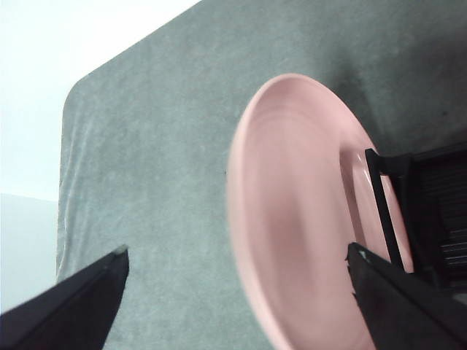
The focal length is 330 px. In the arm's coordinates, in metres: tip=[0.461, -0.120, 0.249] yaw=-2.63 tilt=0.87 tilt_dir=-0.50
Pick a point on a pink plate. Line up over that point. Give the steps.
Pink plate: pixel (306, 234)
Going straight down, the gripper lands at: (341, 273)
Gap right in the picture ≈ -0.015 m
Gap up in the picture ≈ 0.024 m
Picture right, in the arm's axes = (cos(yaw), sin(yaw)) = (cos(-2.63), sin(-2.63)) = (-0.872, -0.490)
Picture up, in the arm's axes = (-sin(yaw), cos(yaw)) = (0.490, -0.872)
Move = gap right × picture right + gap up × picture up = -0.015 × (-0.872, -0.490) + 0.024 × (0.490, -0.872) = (0.025, -0.014) m
New position = tip + move = (0.461, -0.120) + (0.025, -0.014) = (0.486, -0.134) m
Length of the move = √(0.025² + (-0.014)²) = 0.029 m
Lined up to begin with (within 0.02 m)? 0.029 ≥ 0.02, so no
